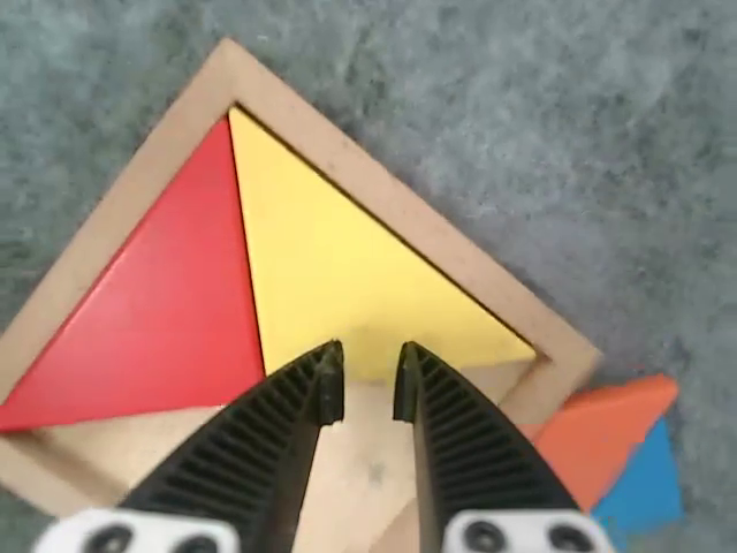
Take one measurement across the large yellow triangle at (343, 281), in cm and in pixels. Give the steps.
True span ≈ 4.5 cm
Edge pixels: (270, 371), (386, 230)
Span in the image = √((386 − 270)² + (371 − 230)²) = 183 px
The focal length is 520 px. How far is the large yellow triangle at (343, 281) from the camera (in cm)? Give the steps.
Depth = focal length × true span ÷ span in the image = 520 × 4.5 ÷ 183 = 12.8 cm
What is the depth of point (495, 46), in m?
0.130
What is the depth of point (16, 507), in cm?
14.2
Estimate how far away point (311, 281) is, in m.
0.126
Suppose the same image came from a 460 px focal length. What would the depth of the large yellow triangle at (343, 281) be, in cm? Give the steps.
Depth = focal length × true span ÷ span in the image = 460 × 4.5 ÷ 183 = 11.3 cm
